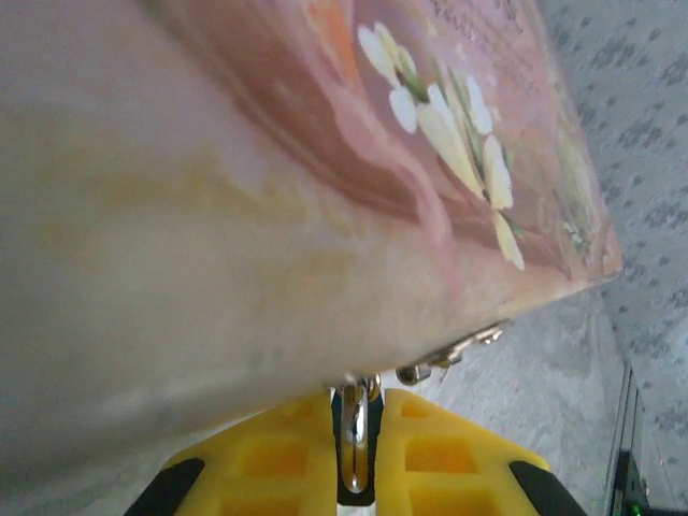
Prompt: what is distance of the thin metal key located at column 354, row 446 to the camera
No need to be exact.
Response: 0.07 m

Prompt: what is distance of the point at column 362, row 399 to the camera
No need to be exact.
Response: 0.06 m

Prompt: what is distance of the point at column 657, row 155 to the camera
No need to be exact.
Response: 0.56 m

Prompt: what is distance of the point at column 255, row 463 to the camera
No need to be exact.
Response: 0.07 m

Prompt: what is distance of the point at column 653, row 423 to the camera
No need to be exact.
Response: 0.62 m

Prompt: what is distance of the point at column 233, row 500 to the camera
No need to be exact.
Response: 0.06 m

